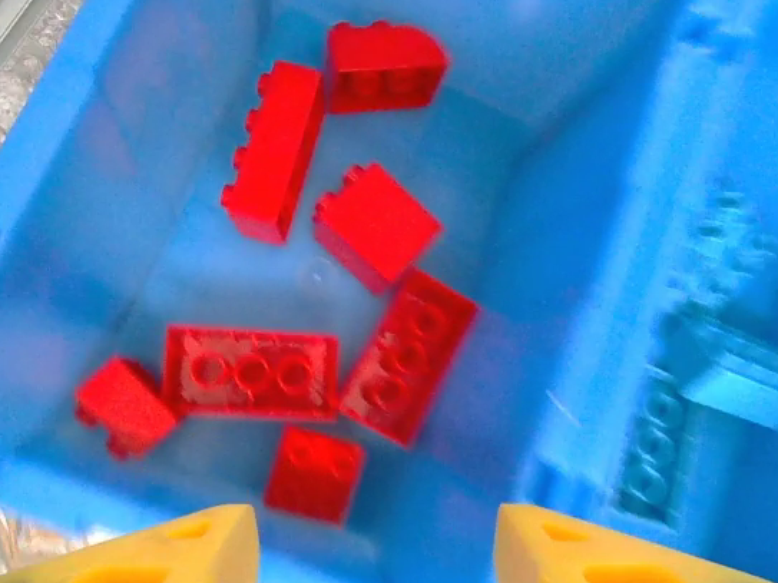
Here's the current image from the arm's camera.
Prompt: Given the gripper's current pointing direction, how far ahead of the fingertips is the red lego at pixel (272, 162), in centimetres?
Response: 15.2 centimetres or so.

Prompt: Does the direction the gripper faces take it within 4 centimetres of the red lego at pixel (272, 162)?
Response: nope

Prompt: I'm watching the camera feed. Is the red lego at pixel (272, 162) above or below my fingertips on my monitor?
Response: In the picture, the red lego at pixel (272, 162) is above the fingertips.

